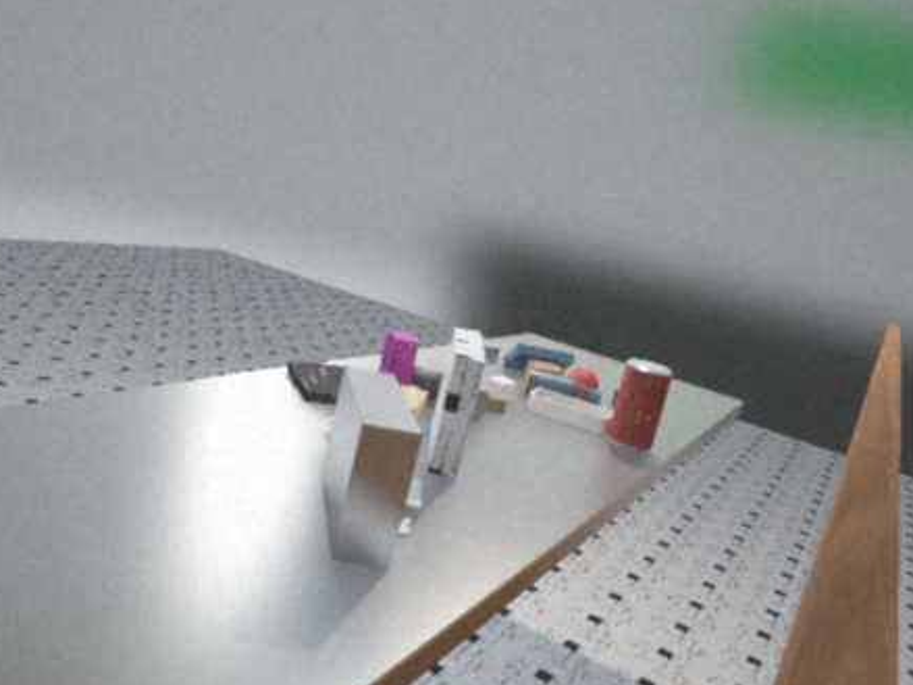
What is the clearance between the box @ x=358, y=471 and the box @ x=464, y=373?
3.9 inches
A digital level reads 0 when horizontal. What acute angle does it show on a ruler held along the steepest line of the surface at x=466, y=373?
90 degrees
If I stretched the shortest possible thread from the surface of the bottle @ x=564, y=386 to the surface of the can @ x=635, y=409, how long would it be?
4.3 inches
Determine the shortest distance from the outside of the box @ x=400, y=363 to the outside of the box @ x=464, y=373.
5.1 inches
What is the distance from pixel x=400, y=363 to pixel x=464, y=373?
12.2 inches
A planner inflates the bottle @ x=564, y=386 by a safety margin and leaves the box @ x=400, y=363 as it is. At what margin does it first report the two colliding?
9.4 inches
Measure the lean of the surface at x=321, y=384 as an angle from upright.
75 degrees
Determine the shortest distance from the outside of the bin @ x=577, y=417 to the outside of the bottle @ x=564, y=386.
0.8 inches
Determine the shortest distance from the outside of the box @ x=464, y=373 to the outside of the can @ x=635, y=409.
10.5 inches
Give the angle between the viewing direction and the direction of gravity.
79 degrees
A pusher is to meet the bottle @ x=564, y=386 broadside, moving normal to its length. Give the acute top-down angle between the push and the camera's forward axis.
3 degrees
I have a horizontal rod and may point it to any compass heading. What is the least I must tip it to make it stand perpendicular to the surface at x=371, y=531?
0 degrees
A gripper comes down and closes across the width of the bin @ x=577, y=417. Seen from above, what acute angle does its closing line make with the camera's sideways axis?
71 degrees
